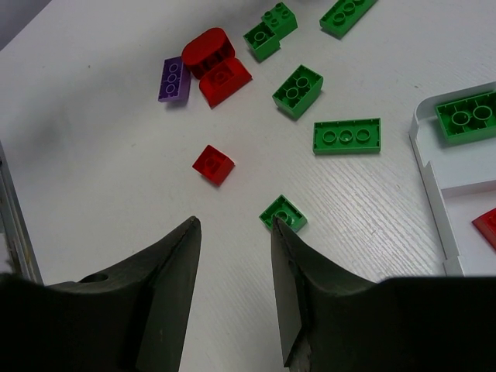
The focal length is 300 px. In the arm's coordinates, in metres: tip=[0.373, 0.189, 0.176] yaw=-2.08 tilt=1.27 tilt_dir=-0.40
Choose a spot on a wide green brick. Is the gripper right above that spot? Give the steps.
Wide green brick: at (467, 119)
Spot straight below the gripper: (295, 264)
Error right in the picture ≈ 0.158 m
Error up in the picture ≈ 0.111 m
Picture right, in the arm's axes = (cos(yaw), sin(yaw)) = (cos(-2.08), sin(-2.08)) = (-0.487, -0.873)
Picture up, in the arm's axes = (-sin(yaw), cos(yaw)) = (0.873, -0.487)
Move = error right × picture right + error up × picture up = 0.158 × (-0.487, -0.873) + 0.111 × (0.873, -0.487) = (0.020, -0.192) m
New position = tip + move = (0.373, 0.189) + (0.020, -0.192) = (0.393, -0.003) m
Distance to move = √(0.020² + (-0.192)²) = 0.193 m
Lined up (within 0.02 m)? 0.193 ≥ 0.02, so no
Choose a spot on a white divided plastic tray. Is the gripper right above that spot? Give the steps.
White divided plastic tray: at (459, 172)
Spot straight below the gripper: (295, 264)
Error right in the picture ≈ 0.149 m
Error up in the picture ≈ 0.072 m
Picture right, in the arm's axes = (cos(yaw), sin(yaw)) = (cos(-2.08), sin(-2.08)) = (-0.487, -0.873)
Picture up, in the arm's axes = (-sin(yaw), cos(yaw)) = (0.873, -0.487)
Move = error right × picture right + error up × picture up = 0.149 × (-0.487, -0.873) + 0.072 × (0.873, -0.487) = (-0.010, -0.165) m
New position = tip + move = (0.373, 0.189) + (-0.010, -0.165) = (0.363, 0.024) m
Distance to move = √((-0.010)² + (-0.165)²) = 0.165 m
Lined up (within 0.02 m)? 0.165 ≥ 0.02, so no
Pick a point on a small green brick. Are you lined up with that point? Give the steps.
Small green brick: at (281, 208)
Spot straight below the gripper: (295, 264)
Error right in the picture ≈ -0.009 m
Error up in the picture ≈ 0.051 m
Picture right, in the arm's axes = (cos(yaw), sin(yaw)) = (cos(-2.08), sin(-2.08)) = (-0.487, -0.873)
Picture up, in the arm's axes = (-sin(yaw), cos(yaw)) = (0.873, -0.487)
Move = error right × picture right + error up × picture up = -0.009 × (-0.487, -0.873) + 0.051 × (0.873, -0.487) = (0.049, -0.017) m
New position = tip + move = (0.373, 0.189) + (0.049, -0.017) = (0.422, 0.172) m
Distance to move = √(0.049² + (-0.017)²) = 0.052 m
Lined up (within 0.02 m)? 0.052 ≥ 0.02, so no
